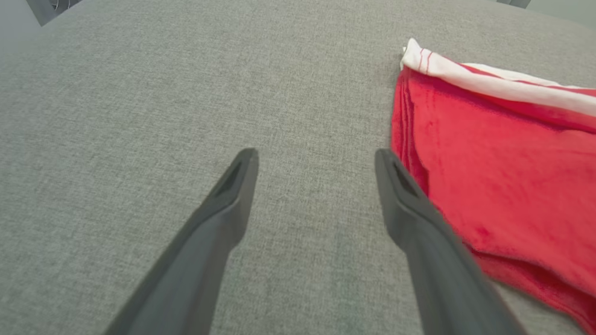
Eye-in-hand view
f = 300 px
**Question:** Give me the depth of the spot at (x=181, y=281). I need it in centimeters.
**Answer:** 6.5

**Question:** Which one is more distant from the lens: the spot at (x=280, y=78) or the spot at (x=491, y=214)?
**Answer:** spot at (x=280, y=78)

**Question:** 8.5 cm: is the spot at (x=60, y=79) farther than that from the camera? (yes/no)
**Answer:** yes

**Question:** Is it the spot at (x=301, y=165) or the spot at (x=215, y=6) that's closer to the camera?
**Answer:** spot at (x=301, y=165)

